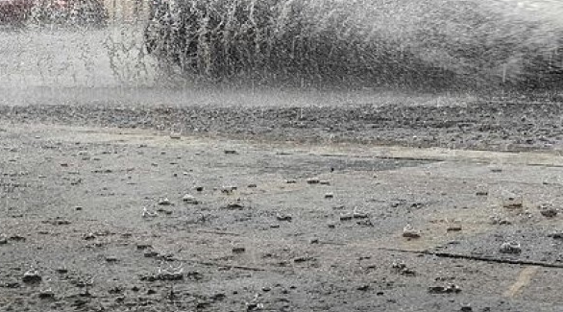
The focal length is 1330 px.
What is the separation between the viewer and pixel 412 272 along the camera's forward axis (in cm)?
395

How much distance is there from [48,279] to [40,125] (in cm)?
505

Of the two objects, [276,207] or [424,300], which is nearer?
[424,300]

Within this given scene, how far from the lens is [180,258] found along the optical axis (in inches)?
166

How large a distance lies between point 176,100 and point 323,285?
7.14 metres

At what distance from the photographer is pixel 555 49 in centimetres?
1056

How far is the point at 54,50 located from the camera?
58.3 feet

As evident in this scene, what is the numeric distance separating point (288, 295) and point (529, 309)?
66 centimetres

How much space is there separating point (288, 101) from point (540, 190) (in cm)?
509

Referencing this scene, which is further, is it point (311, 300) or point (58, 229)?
point (58, 229)

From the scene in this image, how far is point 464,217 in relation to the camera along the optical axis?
486 centimetres

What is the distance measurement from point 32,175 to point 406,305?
3.13 meters

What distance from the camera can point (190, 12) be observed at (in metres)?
11.9

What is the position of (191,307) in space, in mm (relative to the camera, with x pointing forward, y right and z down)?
(3546, -238, 403)

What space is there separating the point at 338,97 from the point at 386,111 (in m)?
1.29

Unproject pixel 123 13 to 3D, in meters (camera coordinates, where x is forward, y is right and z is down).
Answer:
(16.75, -1.99, -1.79)

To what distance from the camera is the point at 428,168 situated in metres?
6.27

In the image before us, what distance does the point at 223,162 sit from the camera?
21.9 feet

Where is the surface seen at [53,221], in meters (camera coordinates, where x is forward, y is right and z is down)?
(4.97, -0.85, 0.24)

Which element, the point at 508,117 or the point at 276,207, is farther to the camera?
the point at 508,117

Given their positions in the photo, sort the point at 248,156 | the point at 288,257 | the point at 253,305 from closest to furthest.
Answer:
the point at 253,305 → the point at 288,257 → the point at 248,156

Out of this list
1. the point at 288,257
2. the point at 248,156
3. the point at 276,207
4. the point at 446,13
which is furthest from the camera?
the point at 446,13

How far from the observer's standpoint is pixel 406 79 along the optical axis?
1093 cm
